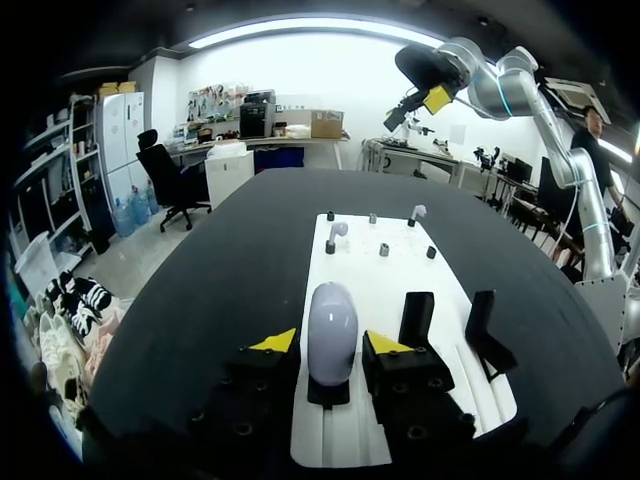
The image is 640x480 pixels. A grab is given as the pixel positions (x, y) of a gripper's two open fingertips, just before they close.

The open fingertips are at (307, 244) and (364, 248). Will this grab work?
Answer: Yes

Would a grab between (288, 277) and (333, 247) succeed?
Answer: No

